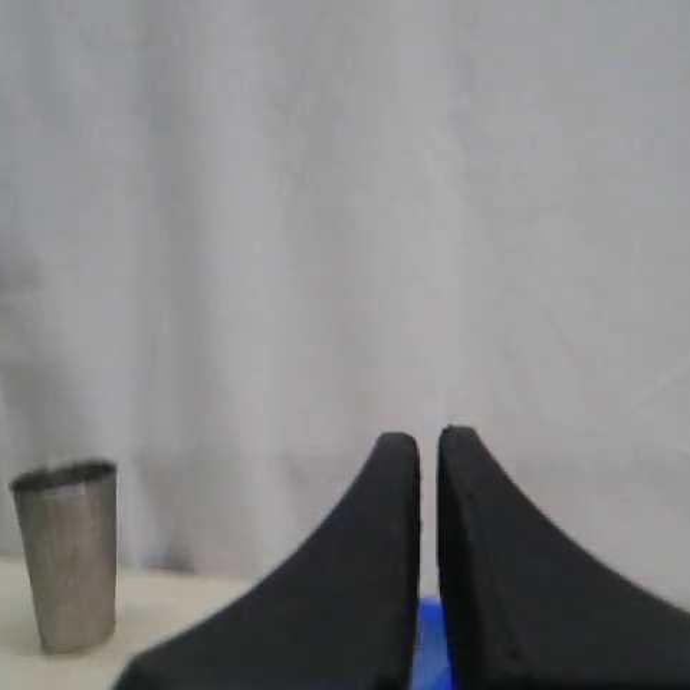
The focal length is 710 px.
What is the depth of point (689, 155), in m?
0.614
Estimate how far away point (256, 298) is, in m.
0.752
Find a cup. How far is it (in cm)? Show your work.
Location: (71, 574)
Endpoints: (61, 466), (94, 647)
Span in the image = sqrt((94 - 61)^2 + (647 - 466)^2) = 184 px
True span ≈ 17.4 cm
Distance = focal length * true span / span in the image = 710 * 17.4 / 184 = 67.1 cm
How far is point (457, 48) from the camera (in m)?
0.657
